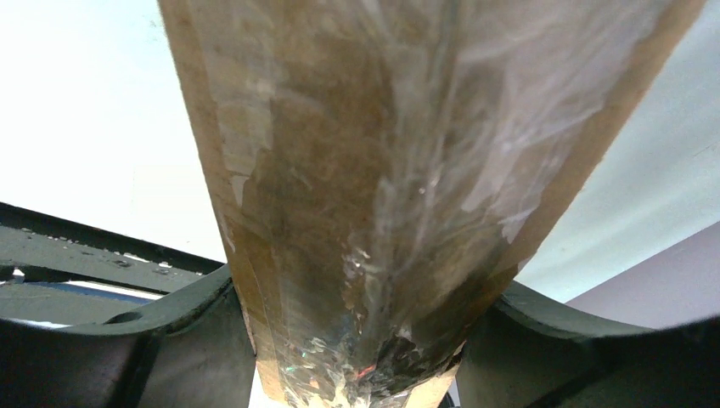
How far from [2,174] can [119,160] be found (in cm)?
6.5

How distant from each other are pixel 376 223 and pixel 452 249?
0.68 inches

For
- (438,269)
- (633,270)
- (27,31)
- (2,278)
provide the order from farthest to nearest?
1. (633,270)
2. (2,278)
3. (27,31)
4. (438,269)

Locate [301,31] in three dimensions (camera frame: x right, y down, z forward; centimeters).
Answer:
(-0.8, -2.3, 4.8)

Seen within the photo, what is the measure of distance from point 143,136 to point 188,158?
2.9 centimetres

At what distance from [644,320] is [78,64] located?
0.791 meters

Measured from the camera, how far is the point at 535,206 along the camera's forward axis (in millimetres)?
69

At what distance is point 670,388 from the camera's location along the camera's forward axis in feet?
0.144

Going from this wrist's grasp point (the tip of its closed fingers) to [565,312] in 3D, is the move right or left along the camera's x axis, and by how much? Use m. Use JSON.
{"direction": "right", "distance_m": 0.047}

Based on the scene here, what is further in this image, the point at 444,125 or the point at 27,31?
the point at 27,31

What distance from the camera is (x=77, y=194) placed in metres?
0.244

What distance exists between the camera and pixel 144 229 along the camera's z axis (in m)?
0.282

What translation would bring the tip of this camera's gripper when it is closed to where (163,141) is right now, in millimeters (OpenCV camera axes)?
(-125, -58, 82)

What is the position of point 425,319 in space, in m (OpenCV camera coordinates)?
(0.015, 0.027, 0.085)

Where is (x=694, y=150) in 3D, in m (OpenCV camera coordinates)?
(0.356, -0.059, 0.388)

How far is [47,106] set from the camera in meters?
0.198

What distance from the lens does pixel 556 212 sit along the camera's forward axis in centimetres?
7.3

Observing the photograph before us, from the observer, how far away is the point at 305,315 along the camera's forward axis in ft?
0.294

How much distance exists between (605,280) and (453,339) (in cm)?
65.9

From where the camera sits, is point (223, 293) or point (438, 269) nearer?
point (438, 269)

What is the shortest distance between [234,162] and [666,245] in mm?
715

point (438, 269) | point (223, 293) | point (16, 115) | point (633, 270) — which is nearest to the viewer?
point (438, 269)

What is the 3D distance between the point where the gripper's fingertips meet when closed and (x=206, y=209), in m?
0.179

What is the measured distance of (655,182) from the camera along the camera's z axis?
1.372 feet

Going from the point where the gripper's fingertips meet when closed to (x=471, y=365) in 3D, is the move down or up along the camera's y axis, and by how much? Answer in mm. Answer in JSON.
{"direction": "down", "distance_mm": 30}

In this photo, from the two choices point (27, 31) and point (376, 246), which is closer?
point (376, 246)

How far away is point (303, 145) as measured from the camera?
0.189 ft
